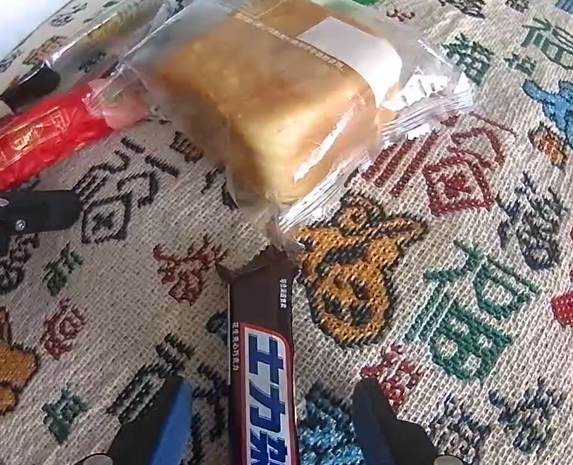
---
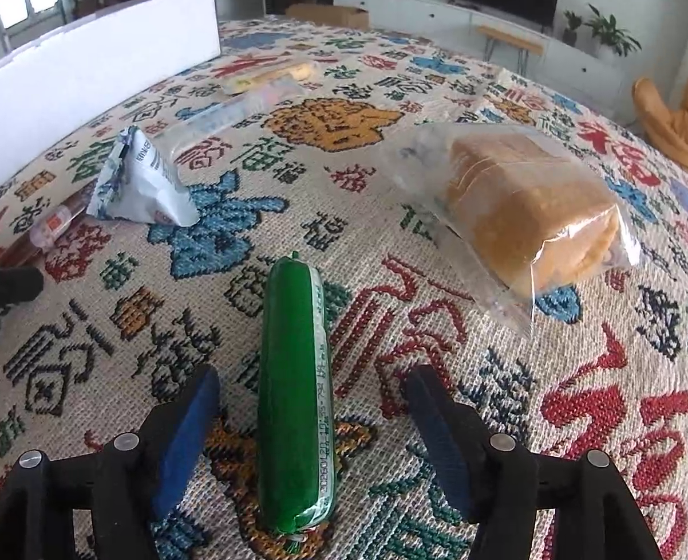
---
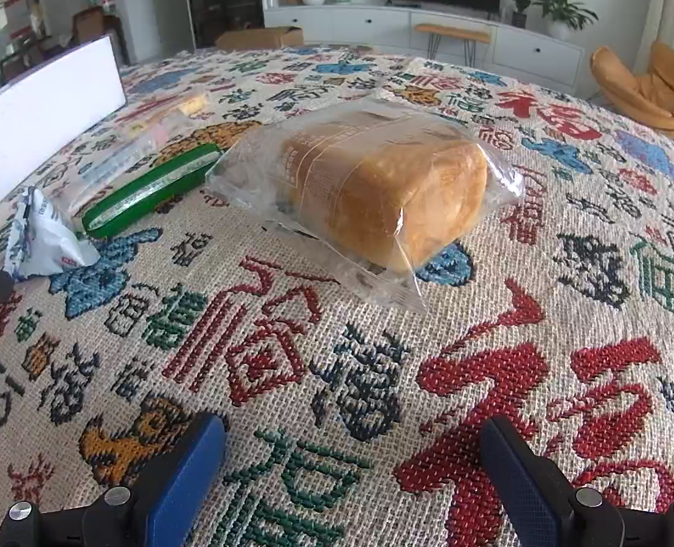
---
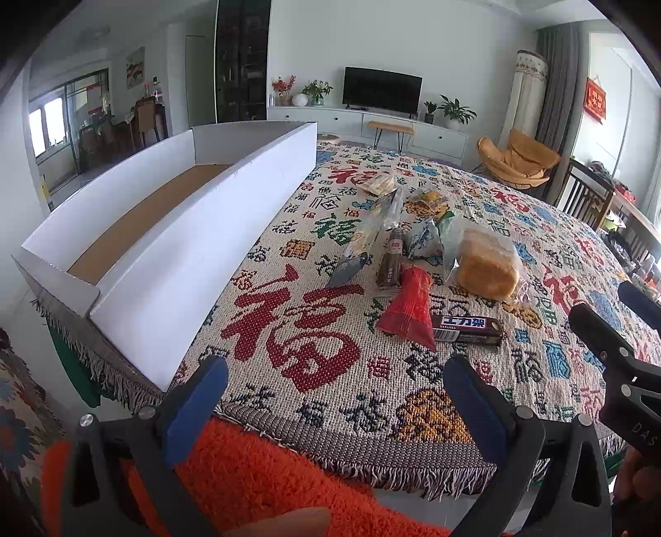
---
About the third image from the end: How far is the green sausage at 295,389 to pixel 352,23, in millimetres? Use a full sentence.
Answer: Measured point to point, the green sausage at 295,389 and pixel 352,23 are 2857 mm apart.
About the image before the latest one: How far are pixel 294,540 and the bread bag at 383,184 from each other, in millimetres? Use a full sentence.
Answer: The distance separating pixel 294,540 and the bread bag at 383,184 is roughly 116 mm.
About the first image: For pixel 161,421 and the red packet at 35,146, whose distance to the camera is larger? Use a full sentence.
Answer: In terms of distance to the camera, between pixel 161,421 and the red packet at 35,146 the larger belongs to the red packet at 35,146.
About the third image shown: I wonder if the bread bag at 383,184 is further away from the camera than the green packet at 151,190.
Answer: No.
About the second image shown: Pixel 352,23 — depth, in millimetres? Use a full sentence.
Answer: Along the camera's viewing axis, pixel 352,23 is 2163 mm out.
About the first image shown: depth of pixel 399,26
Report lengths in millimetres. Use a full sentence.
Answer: The camera is separated from pixel 399,26 by 137 mm.
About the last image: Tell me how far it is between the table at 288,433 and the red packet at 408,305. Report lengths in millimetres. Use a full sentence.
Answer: The table at 288,433 and the red packet at 408,305 are 120 mm apart.
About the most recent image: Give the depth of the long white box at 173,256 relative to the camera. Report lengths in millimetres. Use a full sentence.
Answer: The long white box at 173,256 sits 149 mm from the camera.
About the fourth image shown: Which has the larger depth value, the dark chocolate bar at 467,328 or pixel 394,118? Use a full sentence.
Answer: Seen from the camera, of the dark chocolate bar at 467,328 and pixel 394,118 the further one is pixel 394,118.
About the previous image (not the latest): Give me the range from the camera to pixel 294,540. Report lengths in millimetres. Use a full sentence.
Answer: The depth of pixel 294,540 is 86 mm.
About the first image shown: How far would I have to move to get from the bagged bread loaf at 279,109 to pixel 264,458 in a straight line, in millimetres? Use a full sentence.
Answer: The segment joining the bagged bread loaf at 279,109 and pixel 264,458 has a length of 104 mm.
